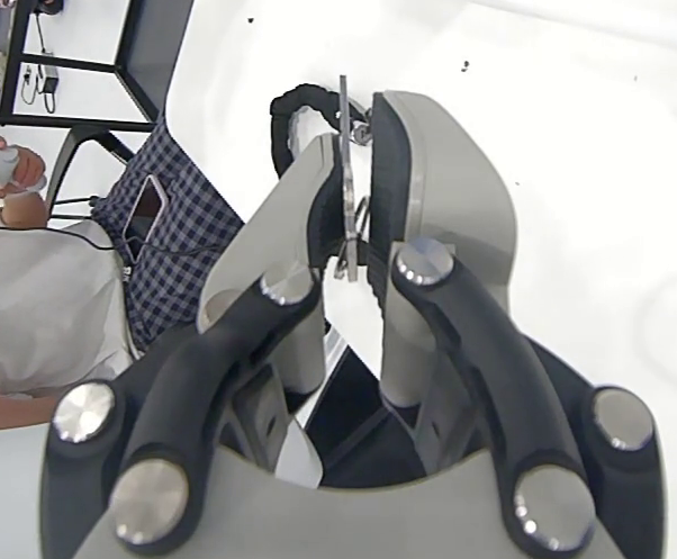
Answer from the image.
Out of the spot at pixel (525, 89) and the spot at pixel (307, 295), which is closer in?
The closer one is the spot at pixel (307, 295).
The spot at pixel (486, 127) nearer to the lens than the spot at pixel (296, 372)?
nope
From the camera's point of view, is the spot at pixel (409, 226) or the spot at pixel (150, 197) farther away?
The spot at pixel (150, 197) is further away.
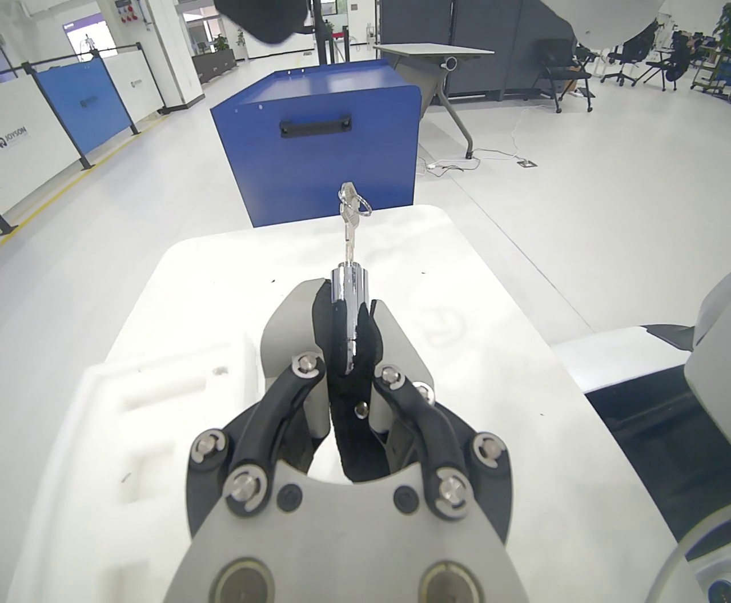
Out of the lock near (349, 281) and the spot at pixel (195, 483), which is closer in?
The closer one is the spot at pixel (195, 483).
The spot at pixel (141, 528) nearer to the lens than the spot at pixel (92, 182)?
yep
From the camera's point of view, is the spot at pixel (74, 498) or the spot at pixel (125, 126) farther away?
The spot at pixel (125, 126) is further away.
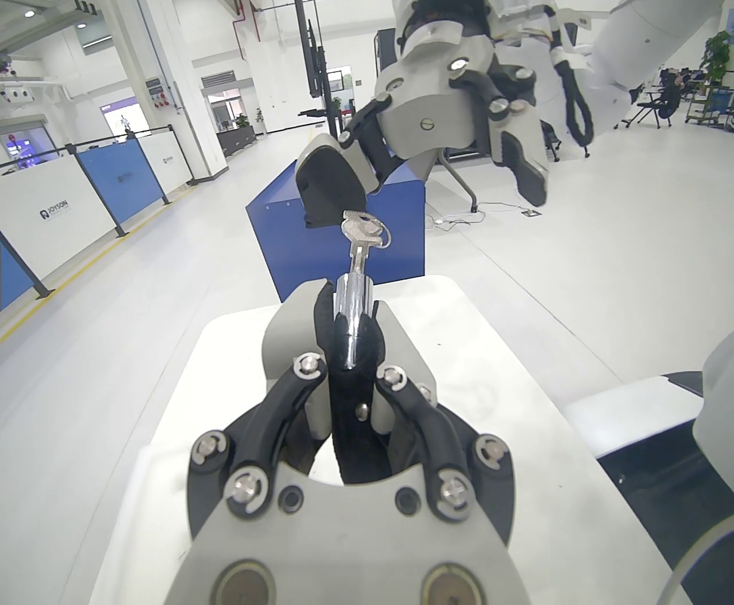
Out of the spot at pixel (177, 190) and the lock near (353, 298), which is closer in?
The closer one is the lock near (353, 298).
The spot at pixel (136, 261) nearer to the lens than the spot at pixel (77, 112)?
yep
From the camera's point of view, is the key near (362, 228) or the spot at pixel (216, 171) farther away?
The spot at pixel (216, 171) is further away.
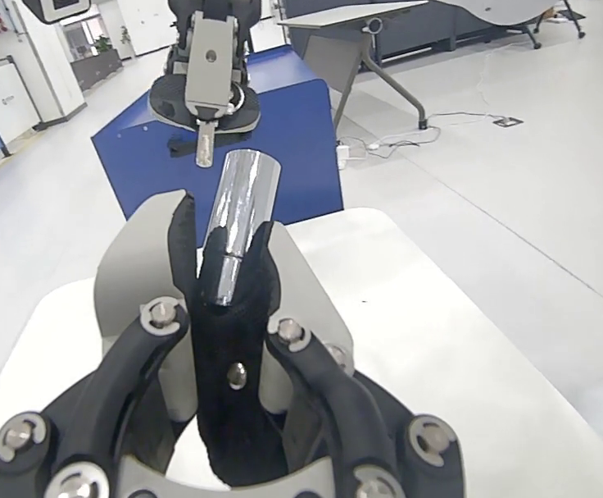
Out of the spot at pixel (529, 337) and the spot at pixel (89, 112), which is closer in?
The closer one is the spot at pixel (529, 337).
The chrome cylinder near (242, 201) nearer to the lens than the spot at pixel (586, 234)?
yep
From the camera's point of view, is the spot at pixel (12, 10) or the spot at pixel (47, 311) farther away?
The spot at pixel (12, 10) is further away.
